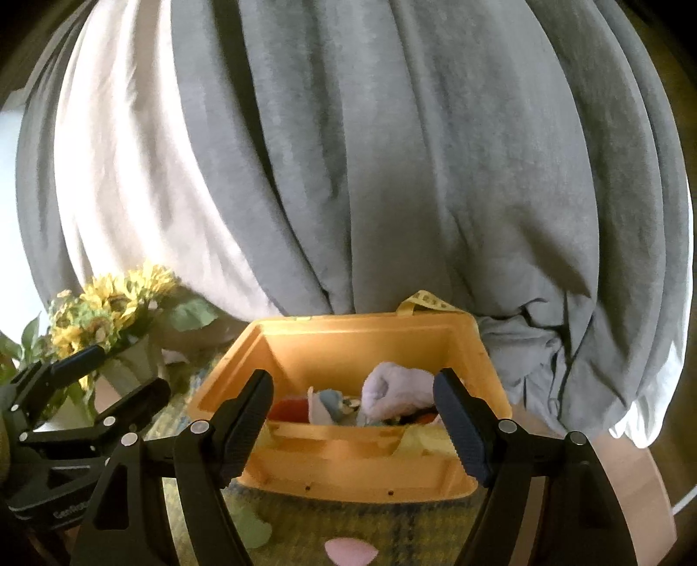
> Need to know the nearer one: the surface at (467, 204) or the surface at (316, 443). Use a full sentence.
Between the surface at (316, 443) and the surface at (467, 204), the nearer to the camera turns out to be the surface at (316, 443).
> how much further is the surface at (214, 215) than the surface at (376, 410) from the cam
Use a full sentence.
The camera's distance to the surface at (214, 215) is greater than its distance to the surface at (376, 410) by 158 mm.
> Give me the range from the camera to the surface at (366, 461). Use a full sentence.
The distance between the camera and the surface at (366, 461) comes out to 209 mm.
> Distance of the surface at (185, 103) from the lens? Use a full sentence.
The distance between the lens and the surface at (185, 103) is 272 mm.
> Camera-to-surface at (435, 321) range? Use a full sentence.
The camera sees the surface at (435, 321) at a depth of 324 mm.
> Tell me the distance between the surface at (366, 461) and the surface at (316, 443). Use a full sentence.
The real-world distance between the surface at (366, 461) and the surface at (316, 443) is approximately 59 mm.
